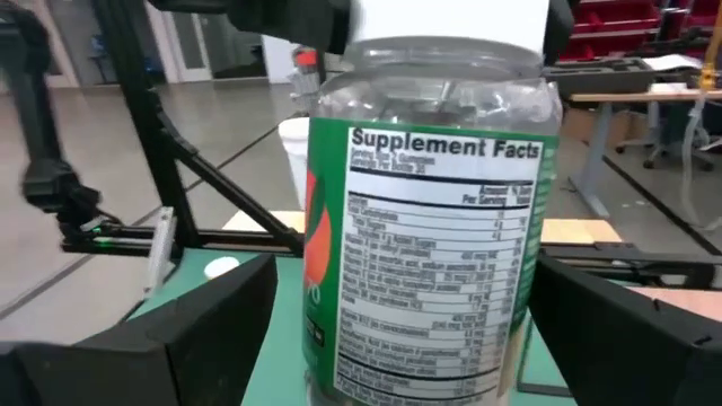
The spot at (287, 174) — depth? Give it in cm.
Roughly 307.7 centimetres.
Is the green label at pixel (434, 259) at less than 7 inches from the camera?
Yes
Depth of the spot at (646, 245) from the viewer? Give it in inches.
Roughly 77.2 inches.
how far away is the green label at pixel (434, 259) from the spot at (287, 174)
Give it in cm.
That's roughly 308.4 centimetres.
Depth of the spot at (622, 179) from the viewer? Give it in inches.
104.7 inches.
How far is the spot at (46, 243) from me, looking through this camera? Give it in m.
Close to 2.466 metres.
